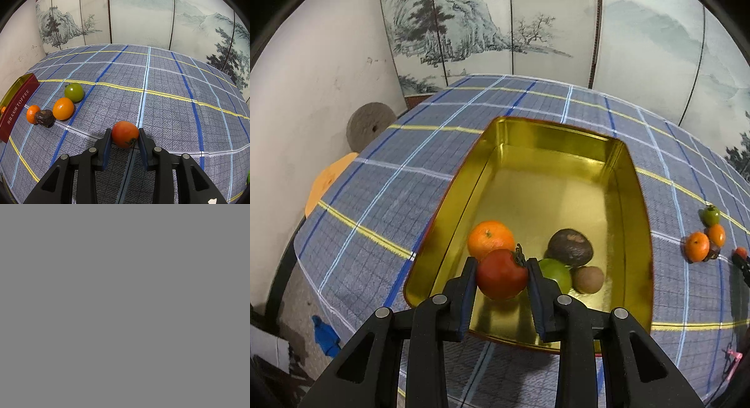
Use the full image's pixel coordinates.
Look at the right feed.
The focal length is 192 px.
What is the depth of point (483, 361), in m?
0.12
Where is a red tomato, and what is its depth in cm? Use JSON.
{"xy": [501, 274], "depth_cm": 9.8}
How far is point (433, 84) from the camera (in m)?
1.15
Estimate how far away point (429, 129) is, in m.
0.31
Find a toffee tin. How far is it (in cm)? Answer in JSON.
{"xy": [562, 195], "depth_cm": 21.1}
